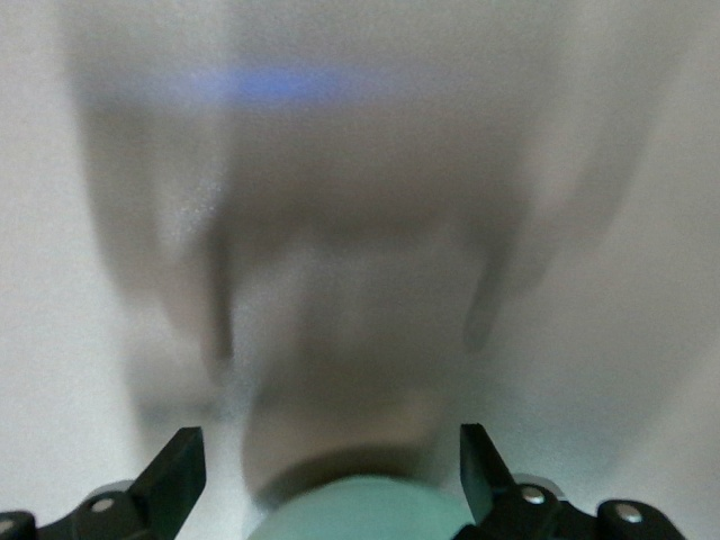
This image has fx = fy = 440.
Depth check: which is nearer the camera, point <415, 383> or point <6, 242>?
point <6, 242>
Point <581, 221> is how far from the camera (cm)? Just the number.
13.6
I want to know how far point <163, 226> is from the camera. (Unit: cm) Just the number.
12.2
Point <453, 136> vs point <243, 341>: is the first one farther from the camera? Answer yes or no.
no
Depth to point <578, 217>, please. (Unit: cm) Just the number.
13.6
